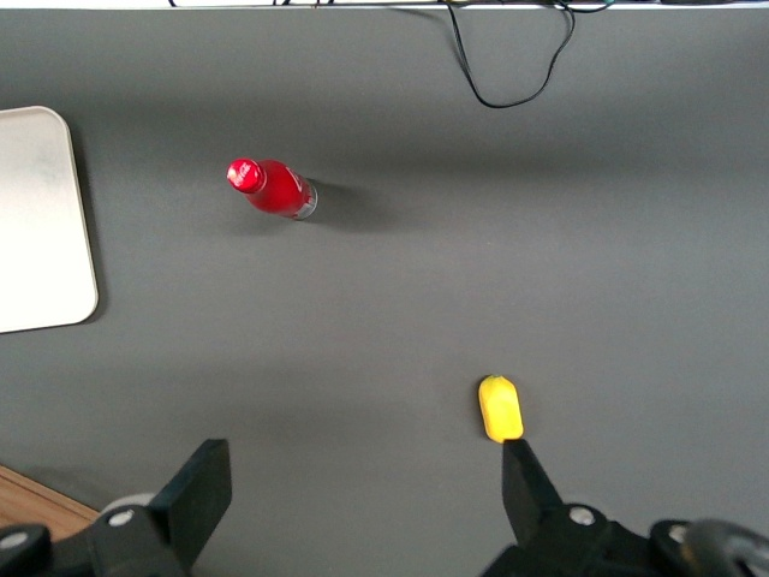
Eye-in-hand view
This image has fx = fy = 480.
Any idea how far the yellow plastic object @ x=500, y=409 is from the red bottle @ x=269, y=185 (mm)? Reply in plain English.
About 372 mm apart.

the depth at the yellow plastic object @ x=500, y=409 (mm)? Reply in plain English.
I'd say 578 mm.

